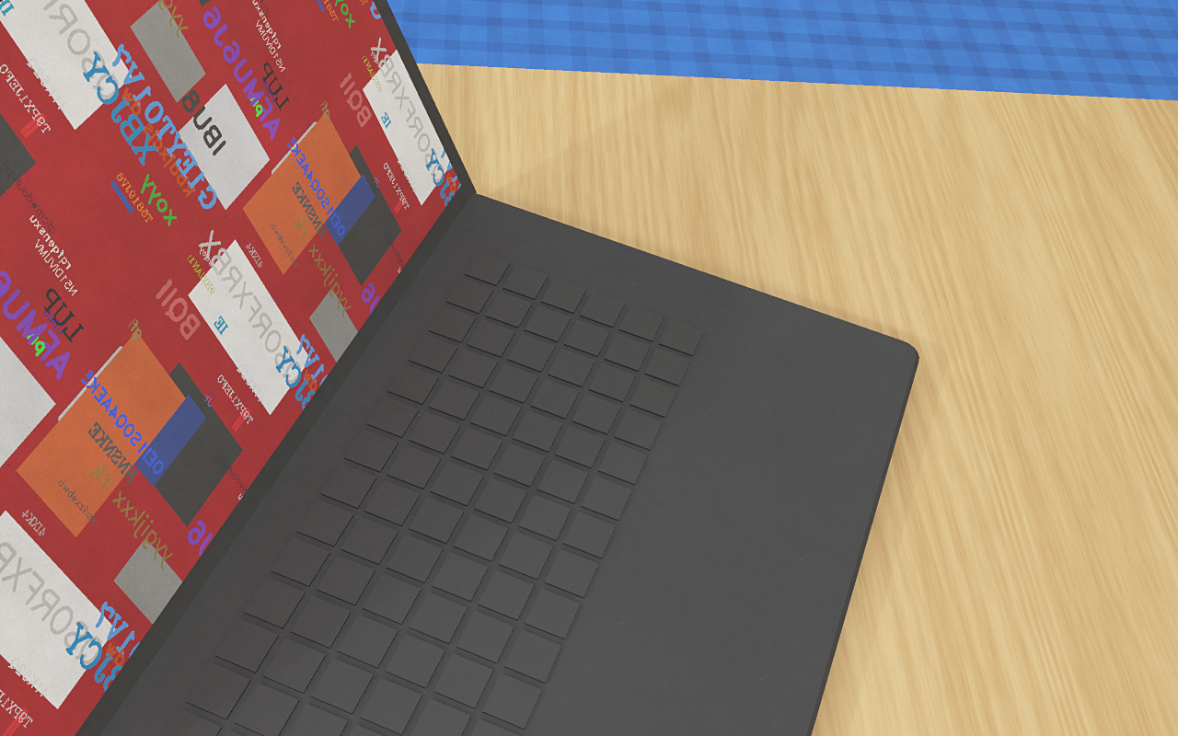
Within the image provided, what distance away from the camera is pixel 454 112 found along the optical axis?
0.671m

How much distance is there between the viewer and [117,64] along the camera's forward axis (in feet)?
1.404

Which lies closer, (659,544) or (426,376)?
(659,544)

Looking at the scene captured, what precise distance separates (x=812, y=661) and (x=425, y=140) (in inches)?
11.28

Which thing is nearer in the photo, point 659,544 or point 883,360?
point 659,544

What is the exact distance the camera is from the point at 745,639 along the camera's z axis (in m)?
0.475

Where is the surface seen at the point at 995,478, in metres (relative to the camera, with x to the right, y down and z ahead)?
(0.176, 0.048, 0.551)

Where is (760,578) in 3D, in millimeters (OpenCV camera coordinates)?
(67, 82, 493)

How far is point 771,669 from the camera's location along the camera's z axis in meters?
0.469

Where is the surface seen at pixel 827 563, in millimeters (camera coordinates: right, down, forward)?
(94, 77, 501)

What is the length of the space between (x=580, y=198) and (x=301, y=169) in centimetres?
17.1

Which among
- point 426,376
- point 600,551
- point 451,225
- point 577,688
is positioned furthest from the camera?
point 451,225

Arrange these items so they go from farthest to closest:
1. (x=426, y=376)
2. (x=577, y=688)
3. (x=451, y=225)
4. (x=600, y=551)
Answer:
1. (x=451, y=225)
2. (x=426, y=376)
3. (x=600, y=551)
4. (x=577, y=688)

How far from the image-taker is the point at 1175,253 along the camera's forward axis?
657mm

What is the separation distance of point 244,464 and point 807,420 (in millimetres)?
234

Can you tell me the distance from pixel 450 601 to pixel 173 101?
0.677ft

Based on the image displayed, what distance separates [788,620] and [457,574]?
12.7 centimetres

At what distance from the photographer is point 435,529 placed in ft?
1.613

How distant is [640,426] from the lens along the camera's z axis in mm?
534

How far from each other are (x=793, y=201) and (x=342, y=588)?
0.316m

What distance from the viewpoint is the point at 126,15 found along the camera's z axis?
1.413 feet

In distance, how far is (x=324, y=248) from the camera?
0.521 metres
